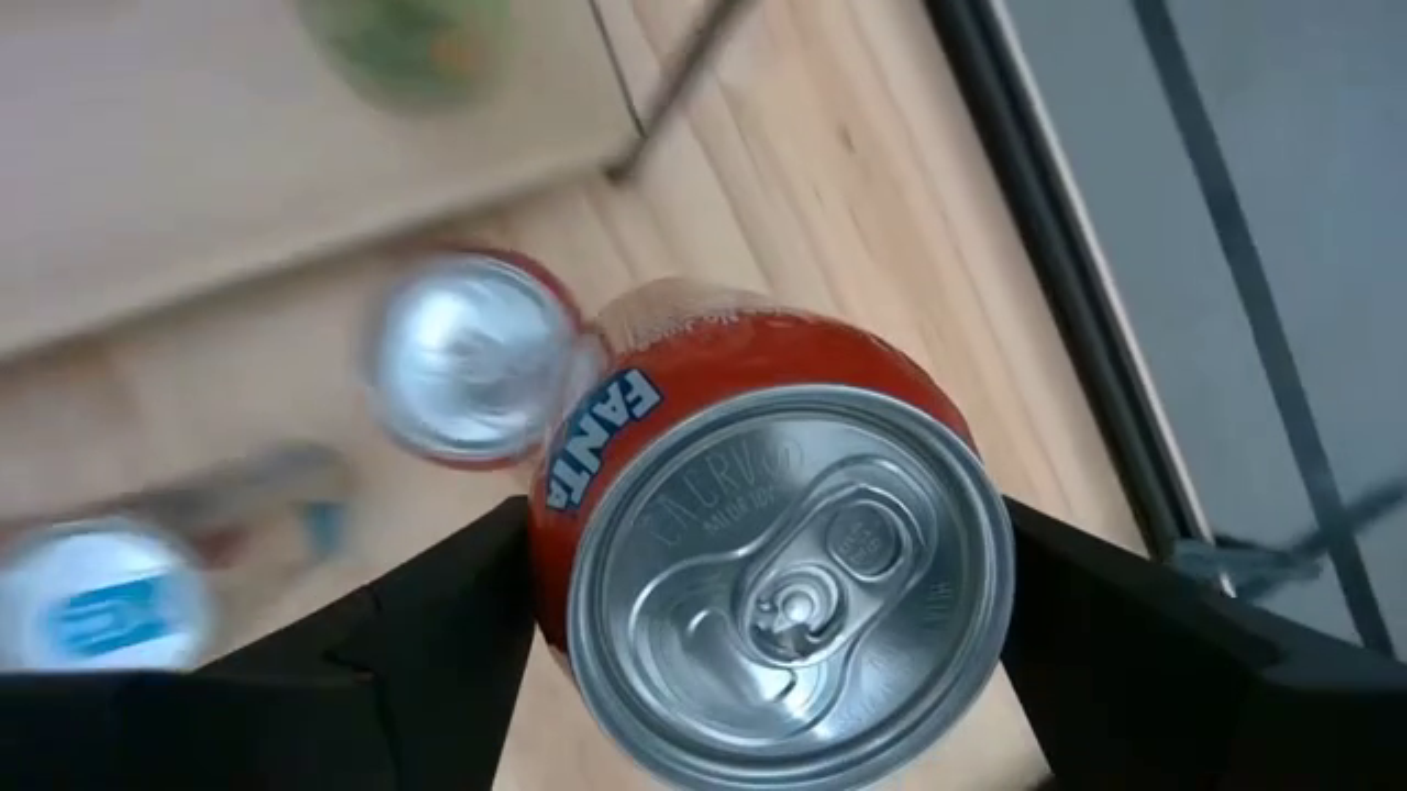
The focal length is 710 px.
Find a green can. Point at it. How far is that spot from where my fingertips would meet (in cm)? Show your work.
Where the fingertips would meet: pixel (768, 521), depth ~ 10.9 cm
Green can: pixel (412, 47), depth ~ 25.3 cm
Forward = object depth - fingertip depth = 25.3 - 10.9 = 14.4 cm
Right of the fingertips ~ -11.3 cm
Down from the fingertips ~ -14.5 cm
Straight-line distance = sqrt(forward**2 + right**2 + down**2) = sqrt(14.4**2 + (-11.3)**2 + (-14.5)**2) = 23.4 cm
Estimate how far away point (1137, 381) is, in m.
0.35
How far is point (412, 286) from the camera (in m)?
0.18
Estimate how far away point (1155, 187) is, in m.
1.32
